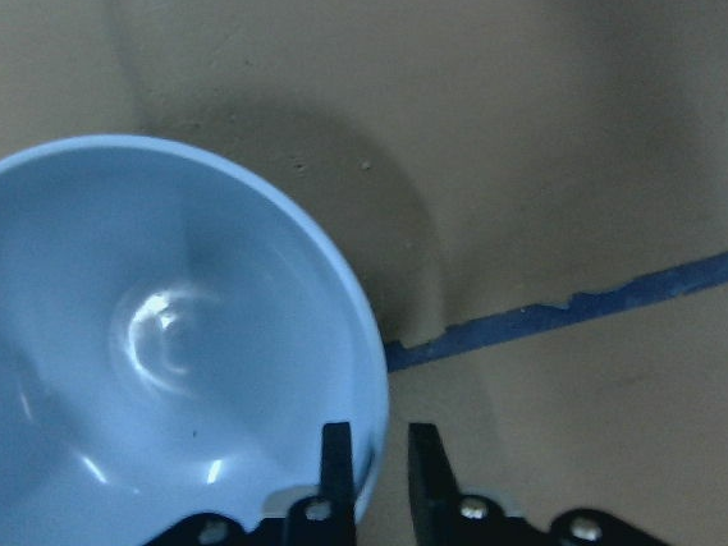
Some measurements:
gripper advance to level with the blue bowl seen at [143, 354] = 4.0 centimetres
lateral gap from the gripper to the blue bowl seen at [143, 354] = Left 7.8 centimetres
wrist image vertical delta from the gripper axis to the blue bowl seen at [143, 354] = Up 1.5 centimetres
